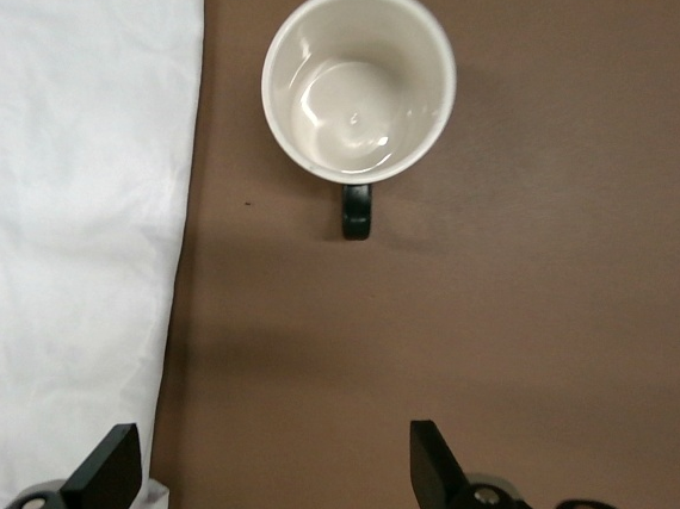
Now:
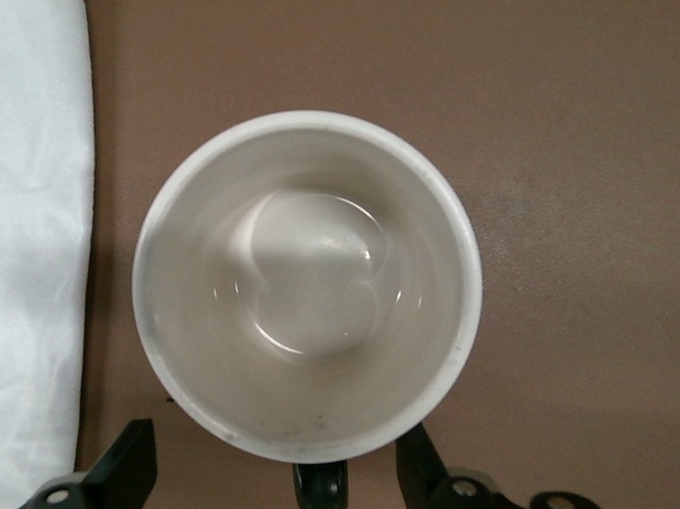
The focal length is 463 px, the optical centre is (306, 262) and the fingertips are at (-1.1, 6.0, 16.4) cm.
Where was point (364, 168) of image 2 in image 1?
[391, 32]
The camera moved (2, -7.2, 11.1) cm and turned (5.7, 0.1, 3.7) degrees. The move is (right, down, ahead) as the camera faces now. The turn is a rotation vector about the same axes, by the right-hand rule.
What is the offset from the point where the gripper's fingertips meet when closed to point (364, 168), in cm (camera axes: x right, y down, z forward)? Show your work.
In image 1: (391, 32)
Lens distortion: small
With the camera's turn undone = (391, 32) rotated by (-5.7, -0.1, -3.7) degrees = (374, 82)
Shift in y = 82 - 168 = -86 px
Pixels from centre = 82 - 262 = -180 px
Depth = (focal length * move down - pixels from centre * move ahead) / shift = (463 * (-7.2) - (-180) * 11.1) / (-86) = (-3333.6 - (-1998)) / (-86) = -1335.6 / (-86) = 15.5 cm
Right of the camera = (x - centre x) * depth / focal length = (364 - 306) * 15.5 / 463 = 1.9 cm
Down from the camera = (y - centre y) * depth / focal length = (168 - 262) * 15.5 / 463 = -3.1 cm
Offset = (right, down, depth) - fingertips = (1.9, -3.1, 15.5) - (-1.1, 6.0, 16.4) = (3.0, -9.1, -0.9) cm
Is that point where the fingertips would close? no
